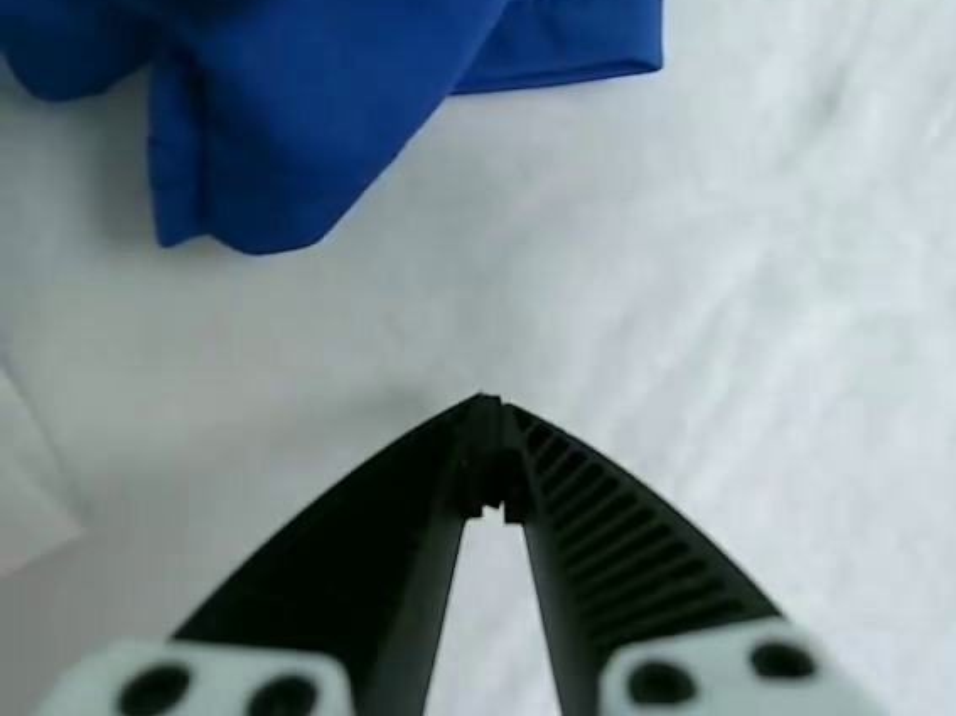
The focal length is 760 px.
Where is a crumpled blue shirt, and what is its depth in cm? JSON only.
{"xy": [322, 26], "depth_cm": 9.2}
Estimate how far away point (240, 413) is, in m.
0.14
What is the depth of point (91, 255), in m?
0.14
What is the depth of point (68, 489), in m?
0.14
